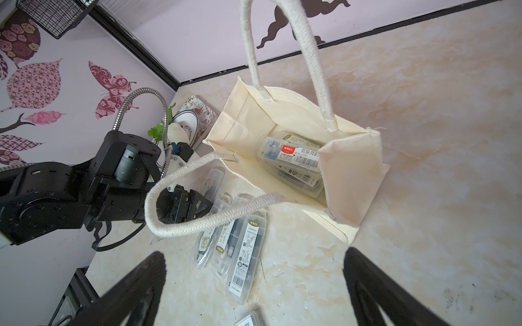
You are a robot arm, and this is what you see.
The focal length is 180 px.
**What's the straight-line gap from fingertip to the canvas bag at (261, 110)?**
I estimate 273 mm.

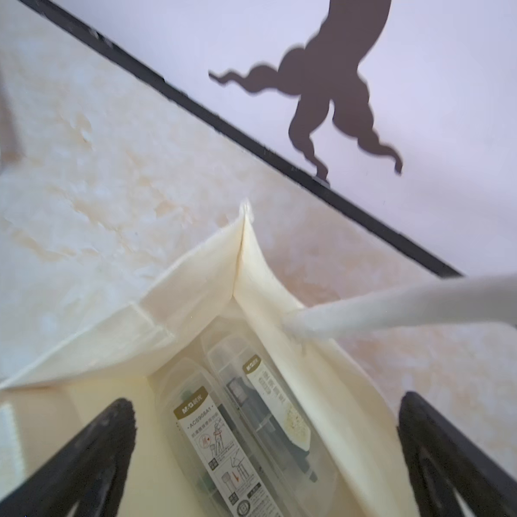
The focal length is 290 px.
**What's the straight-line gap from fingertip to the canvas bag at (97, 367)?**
I estimate 83 mm.

